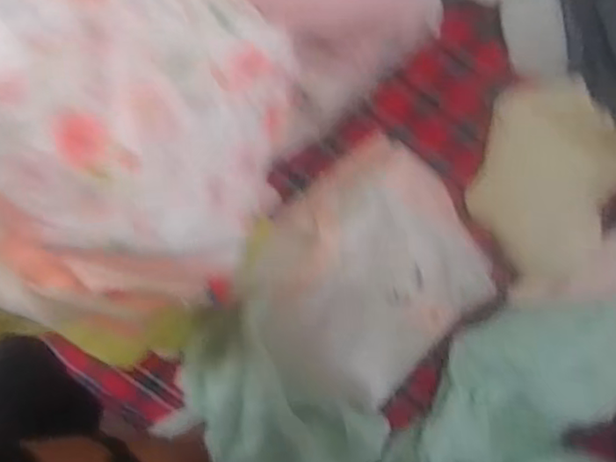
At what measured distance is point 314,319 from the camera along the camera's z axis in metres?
0.565

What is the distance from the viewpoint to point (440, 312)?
0.590 metres

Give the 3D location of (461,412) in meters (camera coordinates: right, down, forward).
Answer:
(0.140, 0.167, 0.570)

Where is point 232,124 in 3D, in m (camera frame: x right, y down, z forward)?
(-0.047, -0.065, 0.371)

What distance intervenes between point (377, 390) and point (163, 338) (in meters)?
0.207

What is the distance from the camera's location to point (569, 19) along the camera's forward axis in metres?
0.640

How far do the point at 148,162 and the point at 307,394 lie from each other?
0.294m

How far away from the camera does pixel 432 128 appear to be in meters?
0.635

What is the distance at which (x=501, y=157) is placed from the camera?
0.633 metres

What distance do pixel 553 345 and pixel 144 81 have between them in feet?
1.314

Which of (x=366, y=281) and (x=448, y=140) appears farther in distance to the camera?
(x=448, y=140)

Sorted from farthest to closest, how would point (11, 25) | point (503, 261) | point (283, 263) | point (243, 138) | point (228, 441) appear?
point (503, 261) → point (283, 263) → point (228, 441) → point (243, 138) → point (11, 25)

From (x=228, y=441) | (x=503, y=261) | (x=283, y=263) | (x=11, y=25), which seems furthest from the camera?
(x=503, y=261)

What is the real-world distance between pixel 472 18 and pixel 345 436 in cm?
42.5

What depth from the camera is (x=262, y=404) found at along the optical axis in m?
0.521

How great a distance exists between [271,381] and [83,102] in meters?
0.297

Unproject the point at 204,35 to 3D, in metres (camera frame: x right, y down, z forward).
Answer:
(-0.063, -0.116, 0.364)

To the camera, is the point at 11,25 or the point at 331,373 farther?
the point at 331,373

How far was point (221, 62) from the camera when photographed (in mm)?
368

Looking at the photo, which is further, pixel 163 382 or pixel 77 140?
pixel 163 382

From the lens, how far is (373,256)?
1.877 ft

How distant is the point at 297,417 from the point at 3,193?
329mm

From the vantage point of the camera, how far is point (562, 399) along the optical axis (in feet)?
1.818
